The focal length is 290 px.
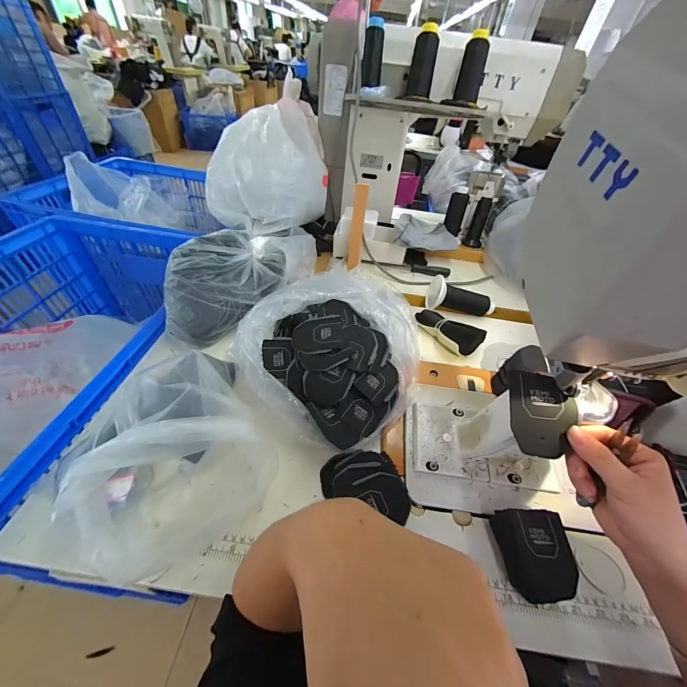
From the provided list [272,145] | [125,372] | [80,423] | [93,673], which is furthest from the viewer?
[93,673]

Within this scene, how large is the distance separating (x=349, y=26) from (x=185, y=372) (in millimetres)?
779

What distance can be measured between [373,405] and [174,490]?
273 mm

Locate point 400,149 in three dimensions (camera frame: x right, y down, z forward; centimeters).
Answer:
(14.3, -48.7, 72.4)

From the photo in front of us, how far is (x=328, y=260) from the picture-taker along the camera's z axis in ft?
2.44

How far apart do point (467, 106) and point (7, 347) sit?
1.08 m

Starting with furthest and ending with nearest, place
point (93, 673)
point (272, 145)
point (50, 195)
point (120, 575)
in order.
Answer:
point (50, 195)
point (93, 673)
point (272, 145)
point (120, 575)

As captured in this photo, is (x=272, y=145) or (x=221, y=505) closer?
(x=221, y=505)

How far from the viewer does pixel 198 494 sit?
14.20 inches

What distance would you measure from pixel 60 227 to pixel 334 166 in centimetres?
71.5

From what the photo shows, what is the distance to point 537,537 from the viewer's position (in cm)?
31.9

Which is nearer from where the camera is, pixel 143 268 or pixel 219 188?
pixel 219 188

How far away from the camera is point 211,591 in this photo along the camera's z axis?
0.30 metres

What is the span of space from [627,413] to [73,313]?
1246mm

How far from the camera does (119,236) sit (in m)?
0.77

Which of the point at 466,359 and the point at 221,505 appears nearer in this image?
the point at 221,505

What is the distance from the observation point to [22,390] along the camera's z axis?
1.940 ft

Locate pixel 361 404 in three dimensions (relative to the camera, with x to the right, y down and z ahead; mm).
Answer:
(26, 88, 417)

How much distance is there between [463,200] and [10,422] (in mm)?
1125

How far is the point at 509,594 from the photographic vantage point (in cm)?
31.8

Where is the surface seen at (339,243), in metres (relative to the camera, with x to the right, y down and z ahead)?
(-0.009, -0.252, 0.727)

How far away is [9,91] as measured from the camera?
150.9 centimetres

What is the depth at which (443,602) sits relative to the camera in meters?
0.11
